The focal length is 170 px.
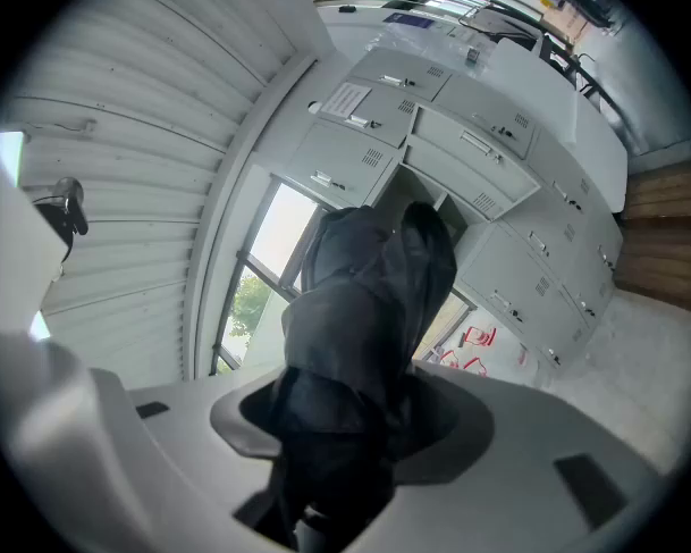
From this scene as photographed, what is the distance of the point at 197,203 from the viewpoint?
1.249 meters

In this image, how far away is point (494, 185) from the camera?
0.384 meters

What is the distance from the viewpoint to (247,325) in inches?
79.12

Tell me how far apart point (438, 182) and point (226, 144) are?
69.21 inches

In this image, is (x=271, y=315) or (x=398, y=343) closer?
(x=398, y=343)

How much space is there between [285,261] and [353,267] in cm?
168.9

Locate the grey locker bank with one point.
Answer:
(496, 123)

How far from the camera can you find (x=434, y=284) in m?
0.086

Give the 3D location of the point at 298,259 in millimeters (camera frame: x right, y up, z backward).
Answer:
(-430, 157, -1542)

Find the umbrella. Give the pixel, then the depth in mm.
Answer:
(368, 317), 84 mm

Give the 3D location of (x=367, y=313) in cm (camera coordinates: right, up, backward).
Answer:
(1.1, -1.9, -8.5)

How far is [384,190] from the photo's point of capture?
24.35 inches

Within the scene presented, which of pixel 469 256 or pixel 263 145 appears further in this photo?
pixel 263 145

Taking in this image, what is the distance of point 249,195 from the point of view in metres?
1.407

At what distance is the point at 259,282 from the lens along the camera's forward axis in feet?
5.901

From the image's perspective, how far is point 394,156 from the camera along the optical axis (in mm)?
568

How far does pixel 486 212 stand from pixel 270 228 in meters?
1.759

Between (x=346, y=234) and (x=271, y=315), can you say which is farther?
(x=271, y=315)

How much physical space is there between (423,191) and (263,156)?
130.9 centimetres
